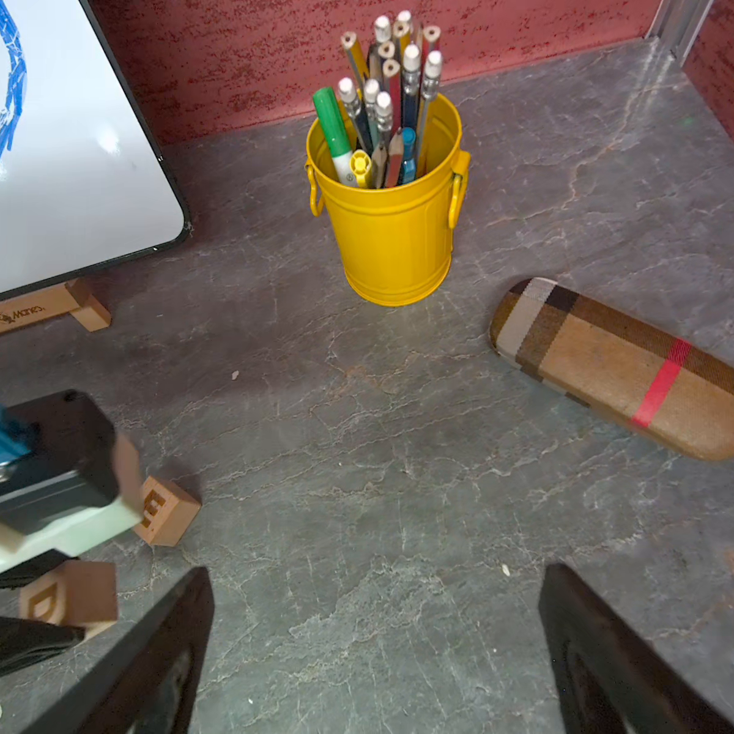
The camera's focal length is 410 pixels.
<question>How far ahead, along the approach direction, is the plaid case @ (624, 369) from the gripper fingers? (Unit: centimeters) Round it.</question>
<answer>16 cm</answer>
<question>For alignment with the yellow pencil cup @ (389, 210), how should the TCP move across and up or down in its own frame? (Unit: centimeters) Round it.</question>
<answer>right: 1 cm, up: 5 cm</answer>
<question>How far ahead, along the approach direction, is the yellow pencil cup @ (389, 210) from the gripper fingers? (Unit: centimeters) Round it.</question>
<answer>20 cm</answer>
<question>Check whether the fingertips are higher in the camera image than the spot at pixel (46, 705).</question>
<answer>yep</answer>
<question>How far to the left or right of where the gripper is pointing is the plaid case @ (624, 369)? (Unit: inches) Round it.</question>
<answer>right: 6 in</answer>
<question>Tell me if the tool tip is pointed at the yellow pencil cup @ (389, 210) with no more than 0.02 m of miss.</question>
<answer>nope</answer>
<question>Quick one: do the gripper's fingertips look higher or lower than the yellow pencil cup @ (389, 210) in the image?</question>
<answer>lower</answer>
